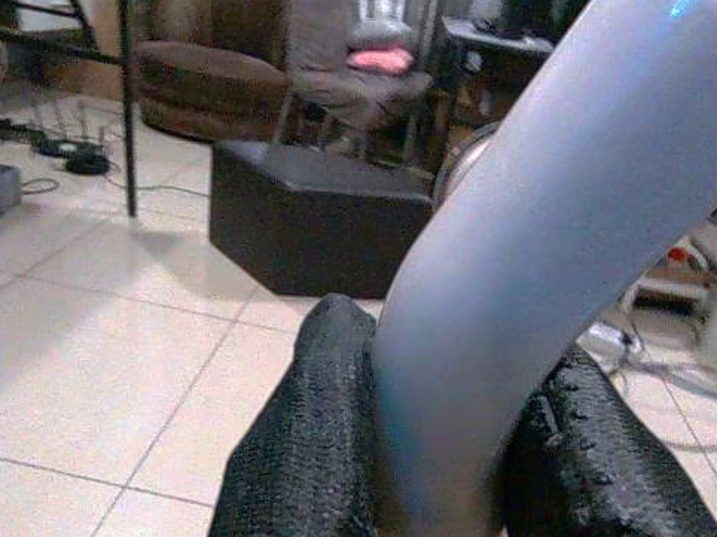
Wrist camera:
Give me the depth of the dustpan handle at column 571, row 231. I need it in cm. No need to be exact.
It's about 6 cm away.
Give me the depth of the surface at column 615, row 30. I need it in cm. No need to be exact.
It's about 6 cm away.
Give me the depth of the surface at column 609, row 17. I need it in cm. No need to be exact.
It's about 6 cm away.
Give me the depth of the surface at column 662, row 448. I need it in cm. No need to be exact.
It's about 6 cm away.
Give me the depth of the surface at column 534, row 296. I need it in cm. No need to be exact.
It's about 6 cm away.
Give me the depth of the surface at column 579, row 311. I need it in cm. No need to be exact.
It's about 7 cm away.
